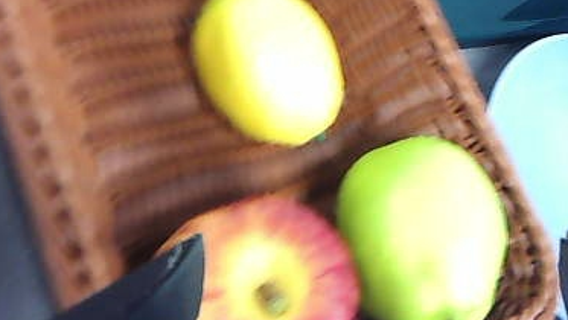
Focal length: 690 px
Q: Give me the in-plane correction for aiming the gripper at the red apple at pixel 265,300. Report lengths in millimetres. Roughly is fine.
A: 39 left; 65 down
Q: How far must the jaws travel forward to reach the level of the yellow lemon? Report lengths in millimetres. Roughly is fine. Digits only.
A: 157
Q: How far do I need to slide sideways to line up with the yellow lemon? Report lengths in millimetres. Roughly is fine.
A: 48 left
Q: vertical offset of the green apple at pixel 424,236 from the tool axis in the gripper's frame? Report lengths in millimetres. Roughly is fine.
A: 63 down
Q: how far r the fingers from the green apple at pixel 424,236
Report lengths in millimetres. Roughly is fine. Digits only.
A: 132
